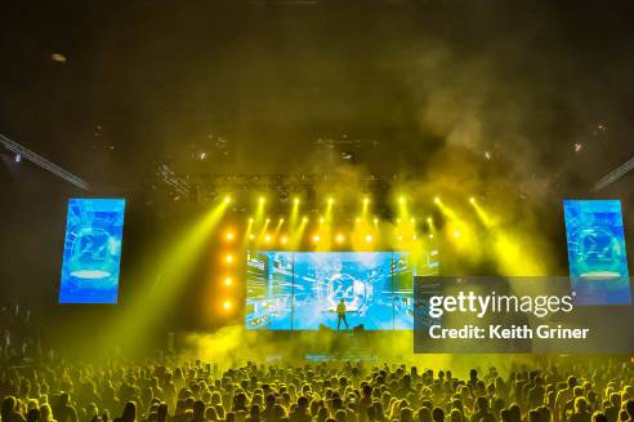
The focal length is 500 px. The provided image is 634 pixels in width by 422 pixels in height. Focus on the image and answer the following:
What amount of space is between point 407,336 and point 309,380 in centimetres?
1034

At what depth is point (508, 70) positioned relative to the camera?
33.5 ft

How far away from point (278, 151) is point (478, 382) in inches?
383

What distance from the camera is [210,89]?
38.6 feet

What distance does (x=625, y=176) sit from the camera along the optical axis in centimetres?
1735

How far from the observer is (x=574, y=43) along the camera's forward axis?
29.6 ft

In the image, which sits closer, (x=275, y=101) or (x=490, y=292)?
(x=275, y=101)

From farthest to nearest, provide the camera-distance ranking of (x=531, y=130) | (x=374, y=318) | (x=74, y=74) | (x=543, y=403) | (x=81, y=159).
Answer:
(x=374, y=318), (x=81, y=159), (x=531, y=130), (x=74, y=74), (x=543, y=403)

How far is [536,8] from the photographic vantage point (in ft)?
26.6

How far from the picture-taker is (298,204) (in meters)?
21.4

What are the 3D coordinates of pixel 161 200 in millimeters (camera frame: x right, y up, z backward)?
(-5888, 378, -19481)

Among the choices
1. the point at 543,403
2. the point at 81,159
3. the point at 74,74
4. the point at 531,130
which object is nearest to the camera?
the point at 543,403

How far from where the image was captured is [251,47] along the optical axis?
9.81m

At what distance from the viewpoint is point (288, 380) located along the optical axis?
1176cm

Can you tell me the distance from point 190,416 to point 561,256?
1784 centimetres

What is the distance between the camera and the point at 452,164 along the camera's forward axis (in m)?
16.4

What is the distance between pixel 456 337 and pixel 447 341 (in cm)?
92

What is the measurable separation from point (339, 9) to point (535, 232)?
602 inches

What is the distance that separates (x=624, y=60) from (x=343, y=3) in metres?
5.61

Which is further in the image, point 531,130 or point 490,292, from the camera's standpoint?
point 490,292

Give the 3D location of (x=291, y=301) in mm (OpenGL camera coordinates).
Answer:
(-1062, -3875, -21497)

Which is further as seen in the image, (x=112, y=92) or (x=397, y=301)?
(x=397, y=301)

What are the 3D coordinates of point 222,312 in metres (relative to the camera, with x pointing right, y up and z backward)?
(-4.14, -4.48, -22.17)
